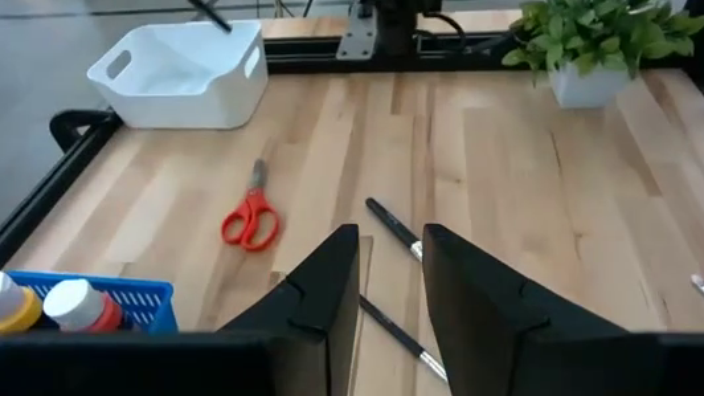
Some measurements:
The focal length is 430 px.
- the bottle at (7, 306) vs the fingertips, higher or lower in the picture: lower
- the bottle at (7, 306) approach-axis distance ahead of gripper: 0.133 m
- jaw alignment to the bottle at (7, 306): 0.238 m left / 0.127 m down
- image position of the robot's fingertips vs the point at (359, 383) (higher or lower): higher
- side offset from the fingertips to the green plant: 0.232 m right
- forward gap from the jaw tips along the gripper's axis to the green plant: 0.340 m
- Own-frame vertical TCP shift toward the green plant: up
